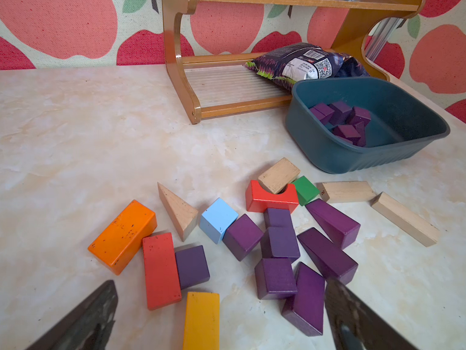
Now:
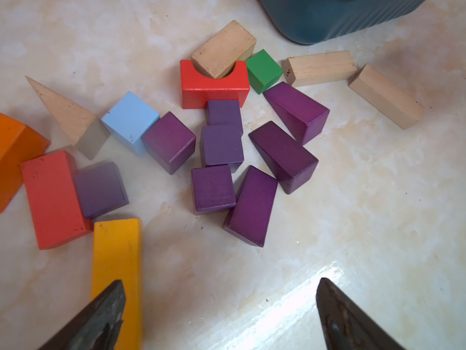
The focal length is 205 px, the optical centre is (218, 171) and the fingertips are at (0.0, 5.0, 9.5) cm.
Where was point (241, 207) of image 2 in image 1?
[299, 296]
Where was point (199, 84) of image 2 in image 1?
[263, 196]
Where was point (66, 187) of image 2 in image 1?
[171, 260]
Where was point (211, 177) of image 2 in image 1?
[277, 266]
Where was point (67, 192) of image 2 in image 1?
[171, 264]
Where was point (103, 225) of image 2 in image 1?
[194, 295]
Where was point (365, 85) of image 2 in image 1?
[384, 207]
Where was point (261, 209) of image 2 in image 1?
[315, 300]
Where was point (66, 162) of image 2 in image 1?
[172, 242]
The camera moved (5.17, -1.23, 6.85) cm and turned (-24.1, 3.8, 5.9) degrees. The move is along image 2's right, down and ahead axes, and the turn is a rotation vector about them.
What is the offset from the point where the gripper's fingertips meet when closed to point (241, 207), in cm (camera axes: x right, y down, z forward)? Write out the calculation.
In image 1: (299, 296)
Lens distortion: small
Corrected for the turn = (299, 296) rotated by (24.1, -3.8, -5.9) degrees = (280, 189)
Disparity in x = 280 - 241 = 39 px
Pixels from centre = 280 - 218 = 62 px
Depth = (focal length · move right - pixels from centre · move ahead) / disparity = (205 · 5.17 - 62 · 6.85) / 39 = (1059.85 - 424.7) / 39 = 635.15 / 39 = 16.3 cm
Right of the camera ≈ 1.8 cm
Down from the camera ≈ 2.7 cm
From the fingertips = (right, down, depth) - fingertips = (1.8, 2.7, 16.3) - (0.0, 5.0, 9.5) = (1.8, -2.3, 6.8) cm
Is that point where the fingertips would close? no
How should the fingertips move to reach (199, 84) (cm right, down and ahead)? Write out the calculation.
In image 1: (263, 196)
Lens distortion: small
Corrected for the turn = (263, 196) rotated by (24.1, -3.8, -5.9) degrees = (248, 104)
Disparity in x = 248 - 199 = 49 px
Pixels from centre = 248 - 218 = 30 px
Depth = (focal length · move right - pixels from centre · move ahead) / disparity = (205 · 5.17 - 30 · 6.85) / 49 = (1059.85 - 205.5) / 49 = 854.35 / 49 = 17.4 cm
Right of the camera ≈ -1.6 cm
Down from the camera ≈ -6.9 cm
From the fingertips = (right, down, depth) - fingertips = (-1.6, -6.9, 17.4) - (0.0, 5.0, 9.5) = (-1.6, -11.9, 7.9) cm
Is that point where the fingertips would close? no
